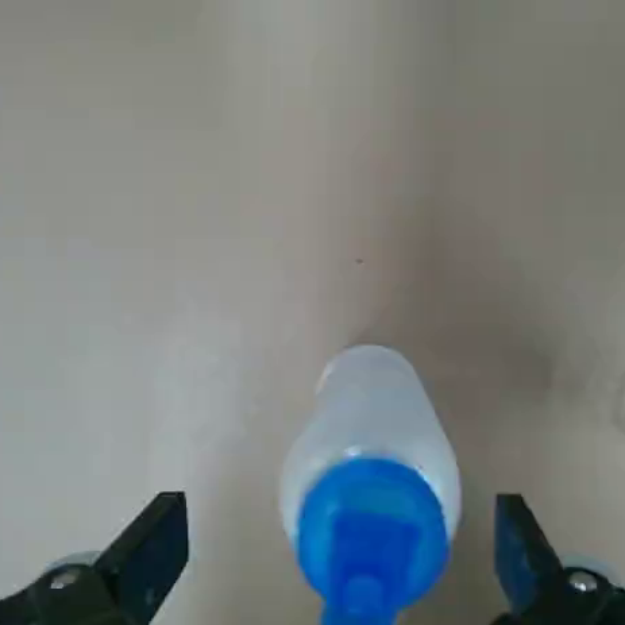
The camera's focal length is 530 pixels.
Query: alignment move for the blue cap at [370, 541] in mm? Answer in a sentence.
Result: Shift it 8 mm to the right and 12 mm down.
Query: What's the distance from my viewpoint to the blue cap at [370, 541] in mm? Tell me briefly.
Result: About 155 mm from the camera.
